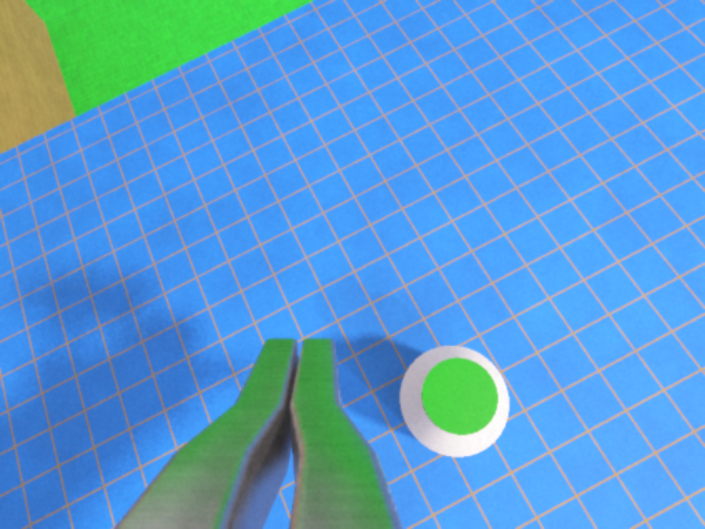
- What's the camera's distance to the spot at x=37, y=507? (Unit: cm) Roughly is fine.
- 29 cm or so.
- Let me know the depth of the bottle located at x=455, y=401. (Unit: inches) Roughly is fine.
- Estimated at 7 in.
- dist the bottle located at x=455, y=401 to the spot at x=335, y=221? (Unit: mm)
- approx 176 mm
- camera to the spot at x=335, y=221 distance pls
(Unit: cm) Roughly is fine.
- Roughly 33 cm.
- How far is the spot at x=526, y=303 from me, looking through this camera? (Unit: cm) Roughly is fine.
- Close to 29 cm.
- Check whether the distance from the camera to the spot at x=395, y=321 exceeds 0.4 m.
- no
